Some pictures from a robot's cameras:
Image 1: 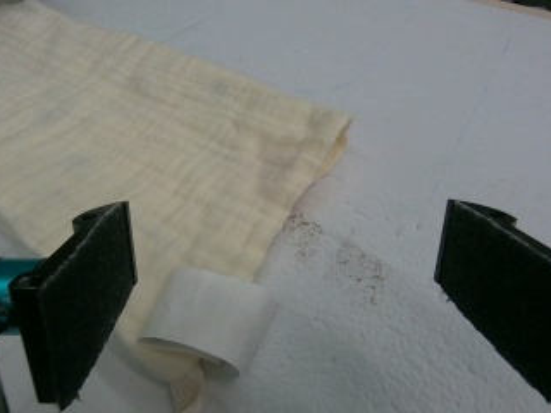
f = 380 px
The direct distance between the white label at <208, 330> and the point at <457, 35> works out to 11in.
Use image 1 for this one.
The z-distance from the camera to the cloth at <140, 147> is 7in.
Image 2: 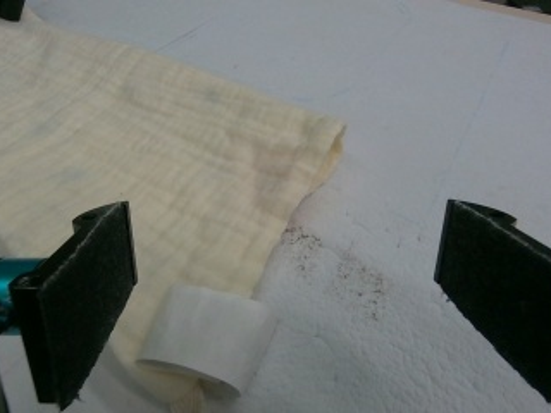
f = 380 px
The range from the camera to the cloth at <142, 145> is 7in.
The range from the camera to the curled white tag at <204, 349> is 5in.
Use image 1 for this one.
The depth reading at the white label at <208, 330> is 5in.
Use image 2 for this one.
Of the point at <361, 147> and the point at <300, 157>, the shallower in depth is the point at <300, 157>.
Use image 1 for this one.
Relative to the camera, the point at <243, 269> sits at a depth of 6in.
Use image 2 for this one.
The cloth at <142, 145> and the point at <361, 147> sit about 5in from each other.
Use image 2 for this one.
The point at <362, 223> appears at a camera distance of 7in.
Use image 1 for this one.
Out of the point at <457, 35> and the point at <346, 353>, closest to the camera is the point at <346, 353>.
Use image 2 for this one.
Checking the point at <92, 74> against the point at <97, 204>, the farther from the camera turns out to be the point at <92, 74>.
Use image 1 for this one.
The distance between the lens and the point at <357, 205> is 7in.
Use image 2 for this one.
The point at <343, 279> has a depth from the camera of 6in.
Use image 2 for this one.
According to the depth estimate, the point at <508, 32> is 12in from the camera.
